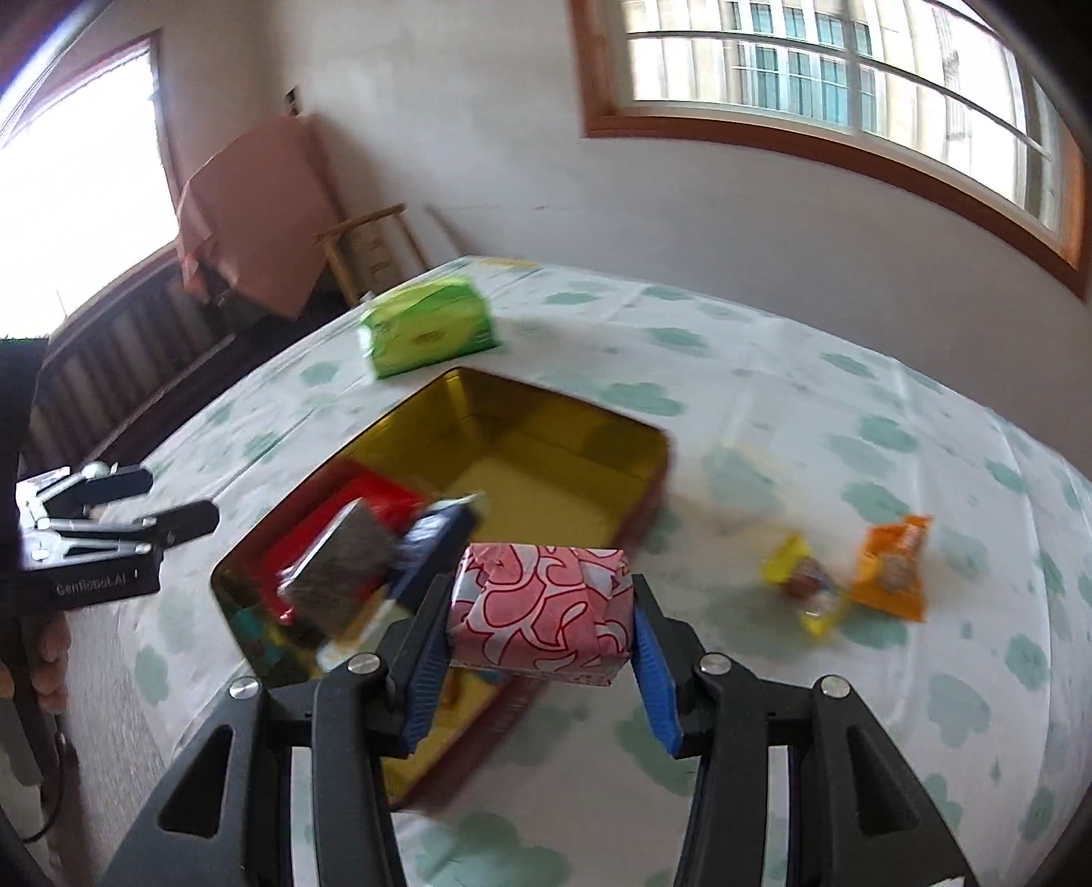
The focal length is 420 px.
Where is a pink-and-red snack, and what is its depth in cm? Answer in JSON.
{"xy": [547, 611], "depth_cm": 9.8}
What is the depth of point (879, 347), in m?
0.800
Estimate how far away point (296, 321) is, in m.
1.992
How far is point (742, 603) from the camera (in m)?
0.200
